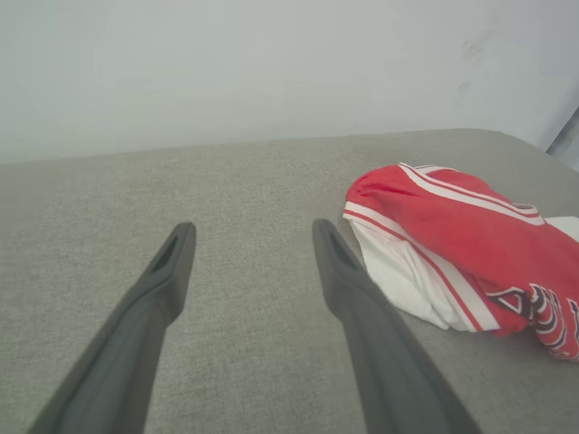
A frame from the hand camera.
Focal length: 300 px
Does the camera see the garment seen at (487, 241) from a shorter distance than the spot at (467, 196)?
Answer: yes
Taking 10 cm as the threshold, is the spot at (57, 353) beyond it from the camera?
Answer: yes
